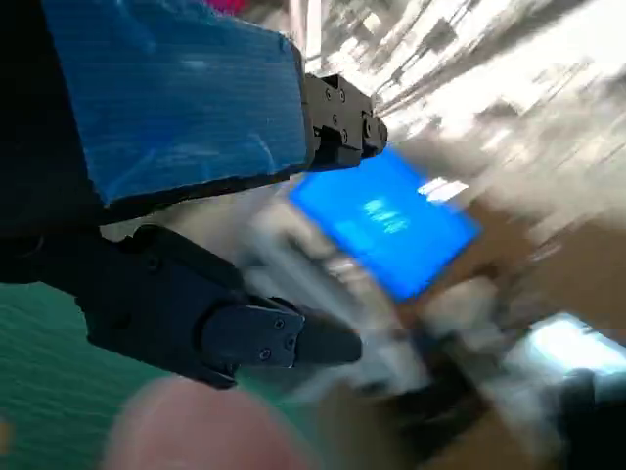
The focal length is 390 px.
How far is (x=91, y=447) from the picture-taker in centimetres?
31.2

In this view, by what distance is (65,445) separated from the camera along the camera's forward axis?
0.295m

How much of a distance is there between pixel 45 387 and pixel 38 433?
41 mm

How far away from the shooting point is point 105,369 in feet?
1.249

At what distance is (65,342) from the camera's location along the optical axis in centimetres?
36.4

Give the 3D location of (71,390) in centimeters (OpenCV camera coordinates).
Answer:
(-21.0, 13.4, 33.3)

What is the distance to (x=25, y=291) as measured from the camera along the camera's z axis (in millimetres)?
369

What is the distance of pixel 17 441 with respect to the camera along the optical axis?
27.0 cm

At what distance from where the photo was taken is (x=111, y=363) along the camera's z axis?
1.289ft

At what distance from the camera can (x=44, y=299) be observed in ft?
1.249

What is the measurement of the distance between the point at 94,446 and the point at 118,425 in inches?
1.22

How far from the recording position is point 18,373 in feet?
1.001

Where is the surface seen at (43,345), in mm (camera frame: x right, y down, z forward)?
(-241, 97, 342)

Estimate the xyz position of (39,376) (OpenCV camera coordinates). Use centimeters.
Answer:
(-22.8, 11.7, 31.9)
